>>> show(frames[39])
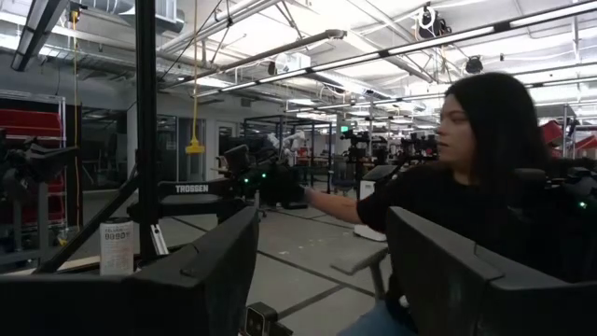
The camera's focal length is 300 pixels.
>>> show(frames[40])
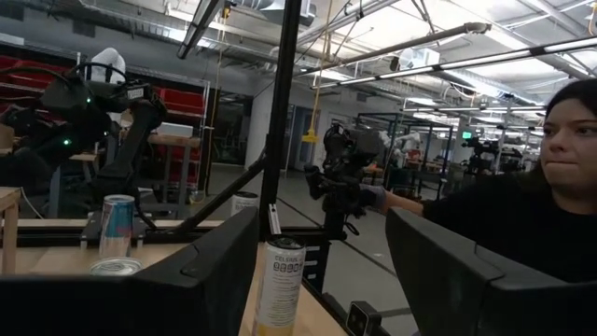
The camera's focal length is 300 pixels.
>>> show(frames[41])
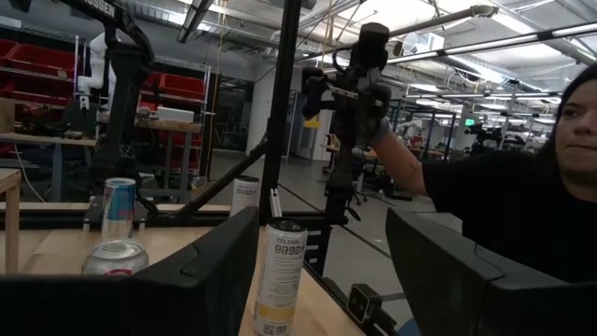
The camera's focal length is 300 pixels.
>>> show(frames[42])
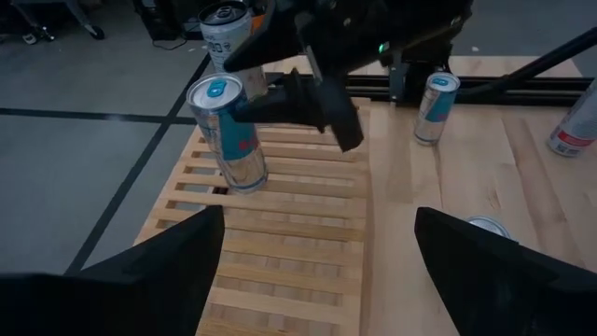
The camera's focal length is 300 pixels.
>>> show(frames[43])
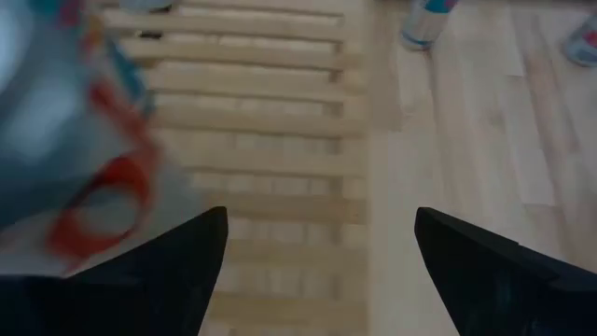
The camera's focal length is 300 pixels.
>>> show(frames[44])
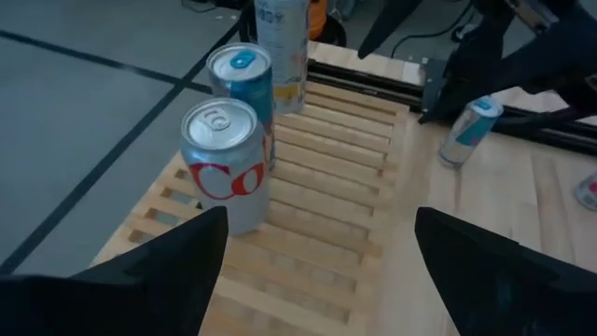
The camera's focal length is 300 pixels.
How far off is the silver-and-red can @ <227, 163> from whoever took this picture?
21 centimetres.
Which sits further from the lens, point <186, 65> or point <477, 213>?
Point <186, 65>.
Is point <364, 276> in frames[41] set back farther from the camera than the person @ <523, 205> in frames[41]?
Yes.
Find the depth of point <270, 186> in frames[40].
82 centimetres.
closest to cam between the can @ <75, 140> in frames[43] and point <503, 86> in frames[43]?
The can @ <75, 140> in frames[43].
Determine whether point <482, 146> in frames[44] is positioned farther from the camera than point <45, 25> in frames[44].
No.
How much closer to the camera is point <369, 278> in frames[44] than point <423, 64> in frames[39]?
430 centimetres.
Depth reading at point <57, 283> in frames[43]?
4 centimetres.
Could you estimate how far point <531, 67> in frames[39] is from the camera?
427 centimetres.
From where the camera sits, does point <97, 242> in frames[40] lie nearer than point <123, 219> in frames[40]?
No.
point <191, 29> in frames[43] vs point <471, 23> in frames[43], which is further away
Point <471, 23> in frames[43].
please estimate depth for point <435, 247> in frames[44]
9 centimetres.
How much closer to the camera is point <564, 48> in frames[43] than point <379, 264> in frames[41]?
237 centimetres.
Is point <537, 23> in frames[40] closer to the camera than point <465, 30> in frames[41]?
Yes.
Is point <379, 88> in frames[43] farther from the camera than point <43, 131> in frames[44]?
No.
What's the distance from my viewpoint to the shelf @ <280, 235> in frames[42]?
33 centimetres.
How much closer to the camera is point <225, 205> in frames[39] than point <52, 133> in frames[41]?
154 centimetres.
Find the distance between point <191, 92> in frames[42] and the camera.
28 centimetres.
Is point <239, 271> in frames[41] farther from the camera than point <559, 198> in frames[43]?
No.
